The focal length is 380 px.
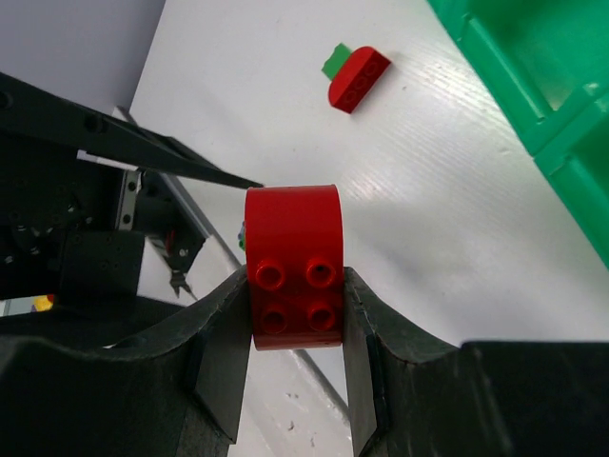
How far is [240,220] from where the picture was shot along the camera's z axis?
0.486 m

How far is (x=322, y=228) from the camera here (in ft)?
0.414

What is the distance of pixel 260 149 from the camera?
1.515 ft

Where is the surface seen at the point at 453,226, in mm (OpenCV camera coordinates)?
(117, 0, 309)

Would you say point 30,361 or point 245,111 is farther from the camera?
point 245,111

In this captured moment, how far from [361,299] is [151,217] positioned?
1.658 ft

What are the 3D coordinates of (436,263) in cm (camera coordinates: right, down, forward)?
(10.6, 3.1, 31.8)

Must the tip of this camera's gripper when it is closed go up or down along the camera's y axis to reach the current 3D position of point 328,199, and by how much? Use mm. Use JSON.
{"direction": "up", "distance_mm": 28}

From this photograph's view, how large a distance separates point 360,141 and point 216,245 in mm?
254

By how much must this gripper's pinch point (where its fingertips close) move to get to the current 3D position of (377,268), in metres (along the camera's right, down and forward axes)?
(0.067, 0.021, 0.205)

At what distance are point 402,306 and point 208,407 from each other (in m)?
0.279

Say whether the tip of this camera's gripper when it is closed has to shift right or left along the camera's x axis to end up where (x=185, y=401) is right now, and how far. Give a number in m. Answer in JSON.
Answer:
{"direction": "left", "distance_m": 0.018}

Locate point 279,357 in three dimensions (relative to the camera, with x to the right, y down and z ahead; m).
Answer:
(-0.038, 0.152, 0.432)

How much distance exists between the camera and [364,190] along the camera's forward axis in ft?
1.196

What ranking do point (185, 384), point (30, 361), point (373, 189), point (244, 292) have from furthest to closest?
point (373, 189) → point (244, 292) → point (185, 384) → point (30, 361)

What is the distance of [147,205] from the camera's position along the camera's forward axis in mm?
541

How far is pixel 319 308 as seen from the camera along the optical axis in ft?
0.417

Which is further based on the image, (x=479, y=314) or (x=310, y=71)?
(x=310, y=71)

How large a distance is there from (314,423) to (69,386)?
0.403 metres

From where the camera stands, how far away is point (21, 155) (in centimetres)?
16.5

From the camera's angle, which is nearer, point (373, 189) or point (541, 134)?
point (541, 134)

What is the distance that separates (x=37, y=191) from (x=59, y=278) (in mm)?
46

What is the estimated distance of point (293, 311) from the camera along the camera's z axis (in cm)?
13.1

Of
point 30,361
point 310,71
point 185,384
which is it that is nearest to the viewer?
point 30,361

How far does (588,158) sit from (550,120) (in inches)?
1.39

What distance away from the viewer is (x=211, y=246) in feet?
1.706

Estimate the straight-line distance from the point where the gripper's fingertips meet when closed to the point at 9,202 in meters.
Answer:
0.134
